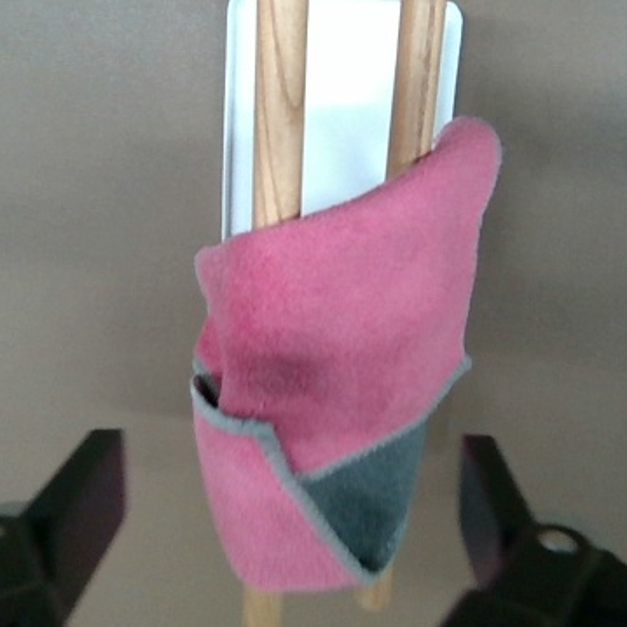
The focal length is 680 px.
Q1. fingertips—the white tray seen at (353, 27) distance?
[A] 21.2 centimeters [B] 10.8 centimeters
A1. [A]

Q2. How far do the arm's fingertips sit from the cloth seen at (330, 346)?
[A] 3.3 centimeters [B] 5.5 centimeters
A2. [B]

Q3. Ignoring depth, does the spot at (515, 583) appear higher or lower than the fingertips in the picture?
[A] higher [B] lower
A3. [B]

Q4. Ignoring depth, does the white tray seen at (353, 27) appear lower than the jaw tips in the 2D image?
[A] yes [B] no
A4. [B]

